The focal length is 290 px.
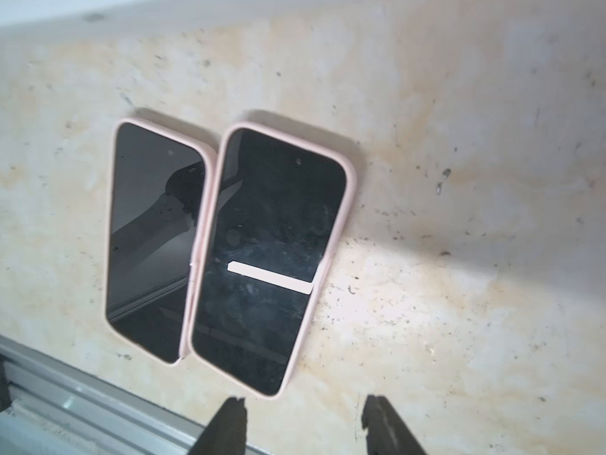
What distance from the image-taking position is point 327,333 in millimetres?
169

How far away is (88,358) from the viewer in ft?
0.846

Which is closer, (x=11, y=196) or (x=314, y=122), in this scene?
(x=314, y=122)

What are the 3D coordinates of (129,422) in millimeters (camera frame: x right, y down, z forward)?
(-154, 161, 255)

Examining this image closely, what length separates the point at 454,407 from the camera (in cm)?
15.3

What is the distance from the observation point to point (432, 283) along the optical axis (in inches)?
5.61

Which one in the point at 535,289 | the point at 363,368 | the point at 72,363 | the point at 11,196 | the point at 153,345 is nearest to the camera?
the point at 535,289

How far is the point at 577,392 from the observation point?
5.23 inches

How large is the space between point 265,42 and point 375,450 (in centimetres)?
16.1

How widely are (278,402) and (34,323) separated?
0.812 ft

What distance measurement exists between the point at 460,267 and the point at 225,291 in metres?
0.132

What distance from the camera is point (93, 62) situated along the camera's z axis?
18.2 centimetres

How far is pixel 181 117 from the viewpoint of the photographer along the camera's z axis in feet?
0.558

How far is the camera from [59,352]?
271 mm

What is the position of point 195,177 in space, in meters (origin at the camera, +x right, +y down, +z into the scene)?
(-0.061, -0.026, 0.166)

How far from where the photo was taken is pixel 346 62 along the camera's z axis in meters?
0.134

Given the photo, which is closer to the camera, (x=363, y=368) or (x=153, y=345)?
(x=363, y=368)

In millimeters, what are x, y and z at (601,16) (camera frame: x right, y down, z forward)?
(107, -70, 104)

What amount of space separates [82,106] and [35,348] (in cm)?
23.4

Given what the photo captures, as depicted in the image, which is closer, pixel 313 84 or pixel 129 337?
pixel 313 84

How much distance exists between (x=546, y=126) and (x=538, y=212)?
33 millimetres

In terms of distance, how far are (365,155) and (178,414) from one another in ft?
0.794

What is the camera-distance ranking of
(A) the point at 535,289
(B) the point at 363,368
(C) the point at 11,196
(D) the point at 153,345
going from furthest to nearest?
1. (C) the point at 11,196
2. (D) the point at 153,345
3. (B) the point at 363,368
4. (A) the point at 535,289
